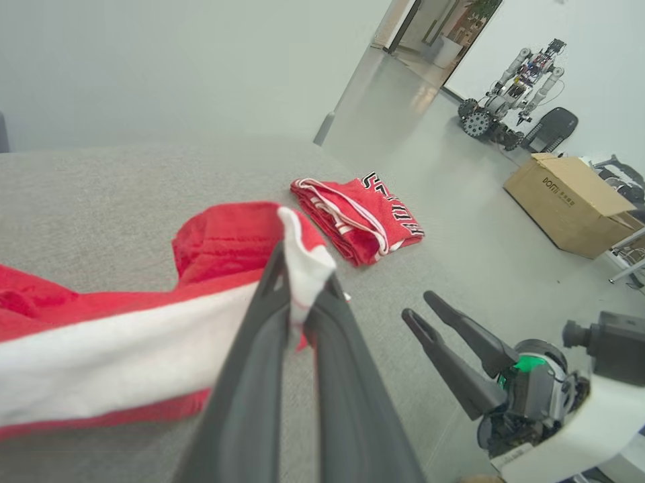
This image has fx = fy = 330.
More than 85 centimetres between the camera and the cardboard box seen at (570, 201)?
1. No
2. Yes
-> 2
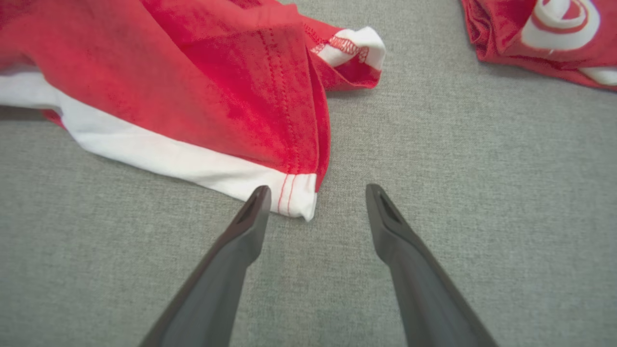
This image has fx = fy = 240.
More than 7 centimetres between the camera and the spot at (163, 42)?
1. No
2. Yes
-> 2
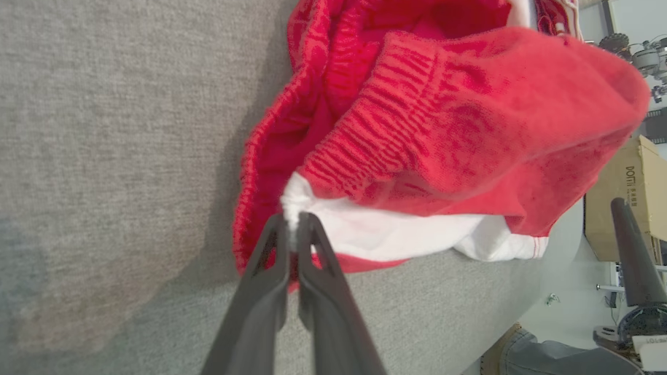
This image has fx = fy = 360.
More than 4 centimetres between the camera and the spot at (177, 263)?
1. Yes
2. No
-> 1
